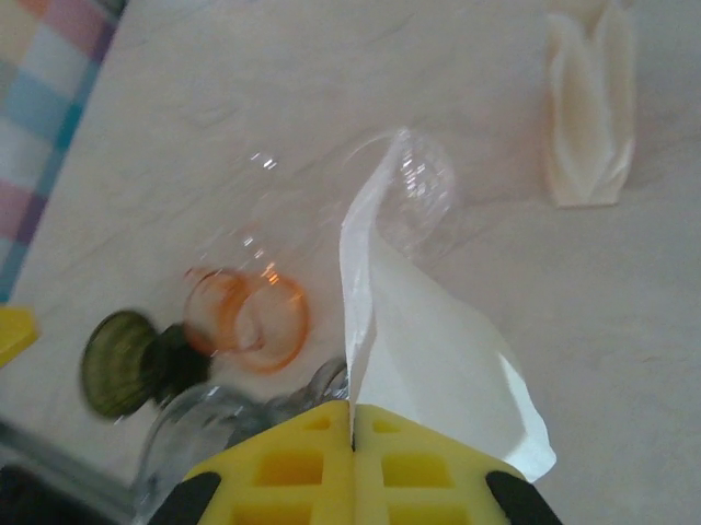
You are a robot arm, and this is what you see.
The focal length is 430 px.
[request] For this image, determine the depth of pixel <423, 77>. Roughly is fine. Reply in plain English.
[reply] I'd estimate 46 cm.
[request] For this image, determine the depth of pixel <197, 401>. Roughly is fine. Reply in plain English.
[reply] I'd estimate 26 cm.
[request] For this image, determine the depth of pixel <174, 159>. Roughly is fine. Reply in plain English.
[reply] I'd estimate 58 cm.
[request] For this image, determine the depth of pixel <205, 50>. Roughly is fine. Reply in plain English.
[reply] I'd estimate 62 cm.
[request] For this image, determine the depth of pixel <596, 433>. Roughly is fine. Reply in plain English.
[reply] I'd estimate 32 cm.
[request] For this image, determine the depth of pixel <288, 269>. Roughly is fine. Reply in plain English.
[reply] I'd estimate 46 cm.
[request] Estimate how far from the lens pixel <127, 33> is. Roughly is fine. Reply in plain English.
[reply] Its depth is about 72 cm.
